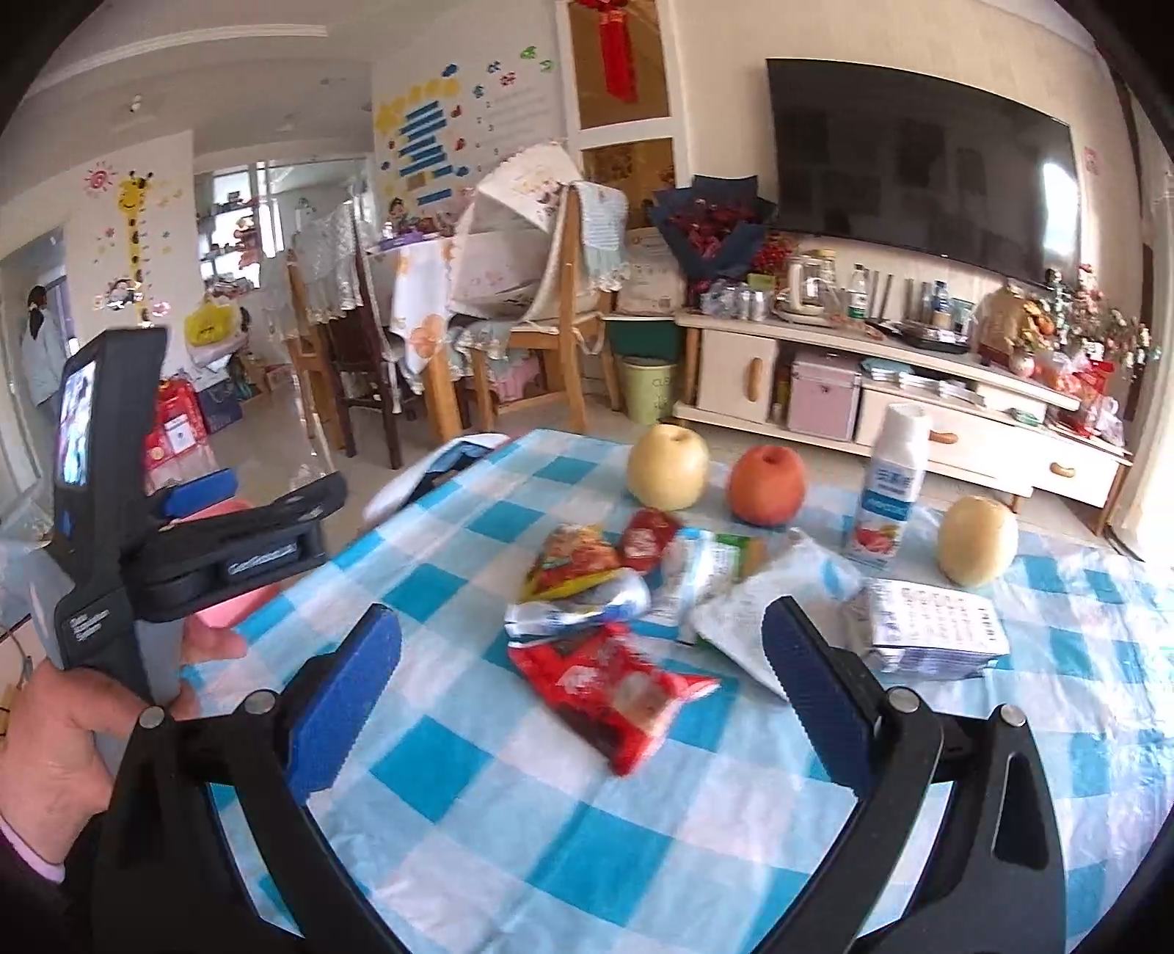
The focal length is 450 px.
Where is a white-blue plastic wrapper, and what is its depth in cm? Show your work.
Pixel: (621, 597)
Endpoints: (507, 633), (647, 588)
Size in the image = sqrt((647 - 507)^2 + (633 - 588)^2) = 147 px
Real size: about 9.6 cm
Distance from the camera = focal length * real size / size in the image = 450 * 9.6 / 147 = 29.4 cm
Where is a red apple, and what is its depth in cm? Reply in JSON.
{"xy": [768, 481], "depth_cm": 37.1}
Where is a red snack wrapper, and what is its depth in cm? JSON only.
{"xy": [601, 687], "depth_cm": 24.7}
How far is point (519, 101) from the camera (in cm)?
155.9
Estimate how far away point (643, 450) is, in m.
0.415
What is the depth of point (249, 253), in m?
2.927
